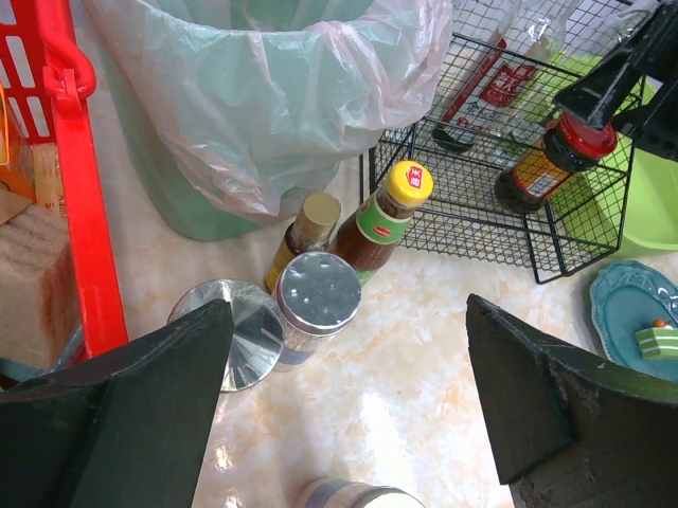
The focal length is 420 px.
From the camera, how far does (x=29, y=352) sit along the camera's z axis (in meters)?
0.261

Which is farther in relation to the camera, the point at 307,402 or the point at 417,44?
the point at 307,402

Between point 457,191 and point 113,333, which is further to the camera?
point 457,191

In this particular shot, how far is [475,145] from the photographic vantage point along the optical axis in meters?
0.553

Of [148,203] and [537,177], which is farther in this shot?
[537,177]

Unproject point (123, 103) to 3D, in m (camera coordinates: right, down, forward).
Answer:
(-0.166, -0.114, 0.307)

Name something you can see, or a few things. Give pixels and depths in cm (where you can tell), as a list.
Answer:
- small bottle (308, 222): 30.0 cm
- silver-lidded jar (315, 297): 27.4 cm
- yellow-capped sauce bottle (387, 212): 30.8 cm
- upturned glass (238, 333)

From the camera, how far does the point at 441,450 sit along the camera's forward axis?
16.01 inches

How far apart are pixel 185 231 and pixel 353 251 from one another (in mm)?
172

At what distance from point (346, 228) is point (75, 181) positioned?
0.703 ft

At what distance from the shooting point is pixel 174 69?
0.676 ft

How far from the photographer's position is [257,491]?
34.5 cm

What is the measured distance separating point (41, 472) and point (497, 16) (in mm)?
458

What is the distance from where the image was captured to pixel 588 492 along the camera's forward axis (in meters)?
0.074

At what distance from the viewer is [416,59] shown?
259 mm

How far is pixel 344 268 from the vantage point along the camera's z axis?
0.290 meters

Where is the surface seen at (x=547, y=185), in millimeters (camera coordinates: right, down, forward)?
(233, -79, 473)

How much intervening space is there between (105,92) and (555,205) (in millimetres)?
585
